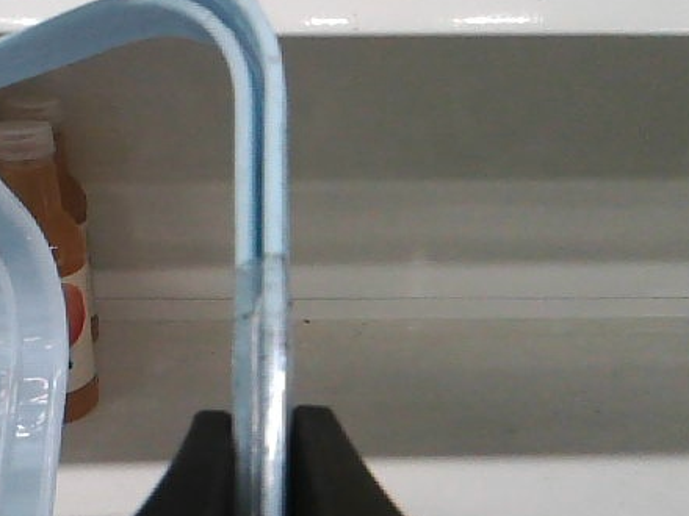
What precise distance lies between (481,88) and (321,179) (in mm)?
130

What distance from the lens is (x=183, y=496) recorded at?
0.285 ft

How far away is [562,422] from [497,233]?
15.9 centimetres

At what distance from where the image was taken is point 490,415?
1.823 feet

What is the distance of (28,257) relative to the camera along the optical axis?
0.761ft

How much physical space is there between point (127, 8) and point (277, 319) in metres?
0.076

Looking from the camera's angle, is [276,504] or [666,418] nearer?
[276,504]

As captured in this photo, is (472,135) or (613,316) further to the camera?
(613,316)

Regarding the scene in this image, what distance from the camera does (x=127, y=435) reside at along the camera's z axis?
500mm

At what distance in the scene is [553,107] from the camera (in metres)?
0.577

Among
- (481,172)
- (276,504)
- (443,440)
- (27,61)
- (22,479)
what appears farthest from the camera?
(481,172)

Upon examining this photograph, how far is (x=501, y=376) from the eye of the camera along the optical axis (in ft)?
1.998

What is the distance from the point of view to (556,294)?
0.680m

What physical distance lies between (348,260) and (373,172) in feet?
0.263

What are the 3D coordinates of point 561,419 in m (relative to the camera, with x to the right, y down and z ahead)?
(0.151, 0.114, 0.558)

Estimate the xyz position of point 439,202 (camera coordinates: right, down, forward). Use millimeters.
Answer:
(73, -43, 605)

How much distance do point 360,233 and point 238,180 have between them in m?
0.490

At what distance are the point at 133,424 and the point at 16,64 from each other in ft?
1.264

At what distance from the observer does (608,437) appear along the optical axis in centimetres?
54.2

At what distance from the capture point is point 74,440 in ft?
1.603

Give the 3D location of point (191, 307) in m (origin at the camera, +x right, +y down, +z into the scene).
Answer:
(-0.129, 0.042, 0.643)

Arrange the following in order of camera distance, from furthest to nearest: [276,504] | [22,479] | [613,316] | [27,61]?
1. [613,316]
2. [22,479]
3. [27,61]
4. [276,504]

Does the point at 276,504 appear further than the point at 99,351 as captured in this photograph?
No
